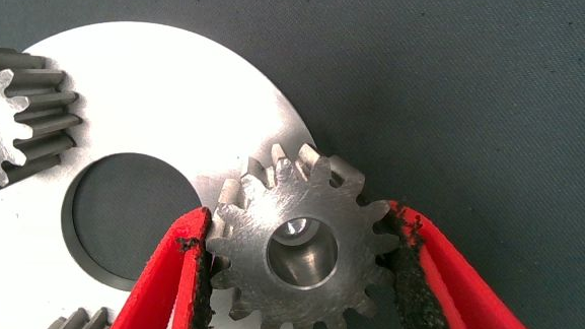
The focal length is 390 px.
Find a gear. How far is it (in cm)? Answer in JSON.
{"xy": [293, 242], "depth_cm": 9.4}
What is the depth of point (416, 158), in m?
0.140
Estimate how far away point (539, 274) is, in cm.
14.7
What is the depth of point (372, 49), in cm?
13.5
